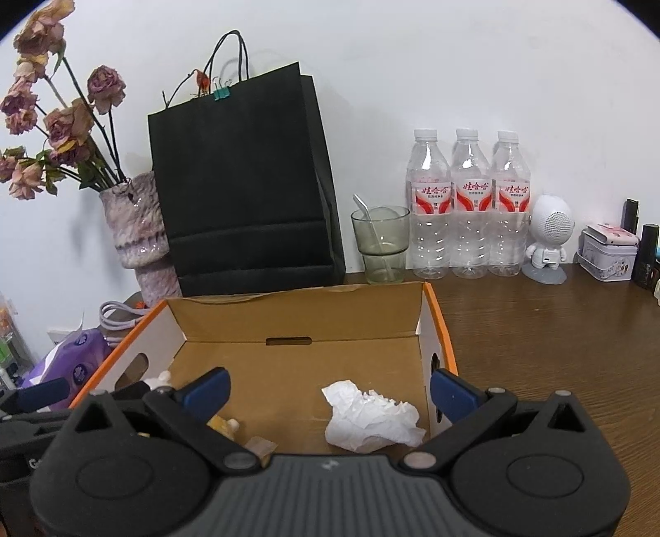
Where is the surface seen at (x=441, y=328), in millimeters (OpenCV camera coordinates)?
(91, 25, 242)

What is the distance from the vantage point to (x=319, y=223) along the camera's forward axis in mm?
376

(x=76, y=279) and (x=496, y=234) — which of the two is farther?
(x=76, y=279)

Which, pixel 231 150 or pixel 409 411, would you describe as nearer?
pixel 409 411

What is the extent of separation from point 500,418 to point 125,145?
696 millimetres

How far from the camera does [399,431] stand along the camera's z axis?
0.203m

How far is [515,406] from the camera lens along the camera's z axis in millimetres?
76

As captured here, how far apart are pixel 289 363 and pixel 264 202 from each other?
0.674 feet

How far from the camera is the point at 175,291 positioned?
1.666 feet

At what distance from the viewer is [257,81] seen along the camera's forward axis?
304mm

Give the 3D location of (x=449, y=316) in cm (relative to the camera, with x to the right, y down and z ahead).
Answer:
(15.2, 2.5, 37.7)

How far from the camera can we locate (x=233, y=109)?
0.330 metres

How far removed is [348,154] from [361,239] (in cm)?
13.9

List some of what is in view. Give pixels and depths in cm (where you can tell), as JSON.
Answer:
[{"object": "crumpled tissue", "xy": [371, 417], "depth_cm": 22.3}, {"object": "glass cup", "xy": [382, 244]}]

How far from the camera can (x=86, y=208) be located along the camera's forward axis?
551 millimetres

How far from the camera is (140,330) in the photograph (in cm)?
31.4

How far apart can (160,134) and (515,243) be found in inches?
22.21

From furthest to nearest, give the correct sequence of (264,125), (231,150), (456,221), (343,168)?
1. (343,168)
2. (456,221)
3. (231,150)
4. (264,125)
